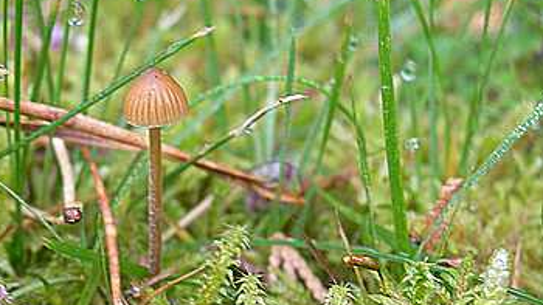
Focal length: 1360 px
- Compare pixel (168, 102) with pixel (497, 206): which one is closer to the camera?
= pixel (168, 102)
- How far into the scene is pixel (70, 287), counting from the camera? I need it in inches. Just the number.
= 6.2
- Estimate the distance from the camera to the tall mushroom seen at (154, 116). I need it in inches. Just the number.
= 5.5
